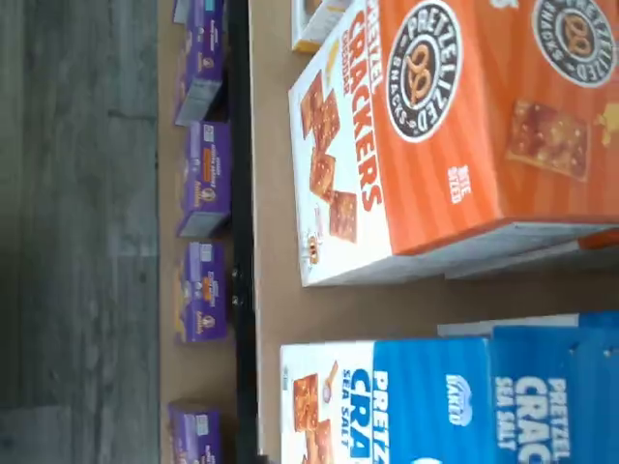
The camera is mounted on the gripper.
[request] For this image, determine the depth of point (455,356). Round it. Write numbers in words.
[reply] twenty centimetres
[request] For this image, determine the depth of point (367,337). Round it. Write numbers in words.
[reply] forty centimetres
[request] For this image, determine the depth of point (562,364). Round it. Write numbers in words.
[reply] nineteen centimetres
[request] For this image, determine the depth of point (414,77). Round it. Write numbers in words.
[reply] twenty-five centimetres
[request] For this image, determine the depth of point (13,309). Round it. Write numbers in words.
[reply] ninety-six centimetres
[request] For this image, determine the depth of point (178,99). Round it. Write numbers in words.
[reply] one hundred one centimetres
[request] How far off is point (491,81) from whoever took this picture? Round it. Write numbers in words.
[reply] twenty-one centimetres
